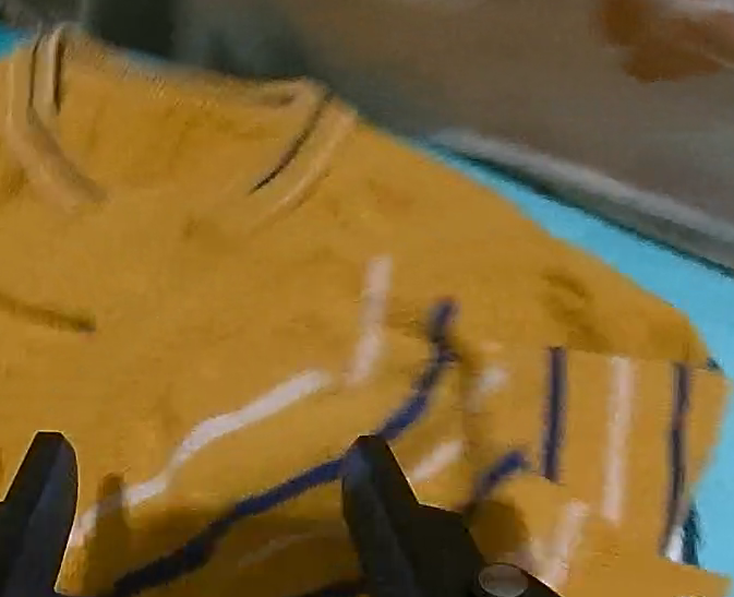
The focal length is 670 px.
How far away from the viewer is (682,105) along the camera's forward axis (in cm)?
22.0

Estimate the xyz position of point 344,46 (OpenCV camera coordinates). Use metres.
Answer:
(-0.006, -0.102, 0.262)

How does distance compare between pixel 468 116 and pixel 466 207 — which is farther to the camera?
pixel 468 116

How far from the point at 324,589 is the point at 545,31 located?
0.624 ft

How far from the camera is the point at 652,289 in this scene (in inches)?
8.66

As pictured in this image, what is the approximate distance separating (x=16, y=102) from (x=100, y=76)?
0.034 meters

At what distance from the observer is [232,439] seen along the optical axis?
166 millimetres

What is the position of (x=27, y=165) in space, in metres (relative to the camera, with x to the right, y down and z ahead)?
(-0.114, -0.046, 0.204)

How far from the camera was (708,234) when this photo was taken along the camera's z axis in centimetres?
22.6

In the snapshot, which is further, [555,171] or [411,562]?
[555,171]

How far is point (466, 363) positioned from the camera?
0.187 m

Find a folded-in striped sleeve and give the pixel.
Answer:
[601, 429]

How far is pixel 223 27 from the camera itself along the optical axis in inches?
11.36

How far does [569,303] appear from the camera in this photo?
8.02 inches

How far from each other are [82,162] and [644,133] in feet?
0.677

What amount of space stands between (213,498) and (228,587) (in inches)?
0.91

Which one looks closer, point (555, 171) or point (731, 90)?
point (731, 90)

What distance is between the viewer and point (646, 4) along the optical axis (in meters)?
0.190
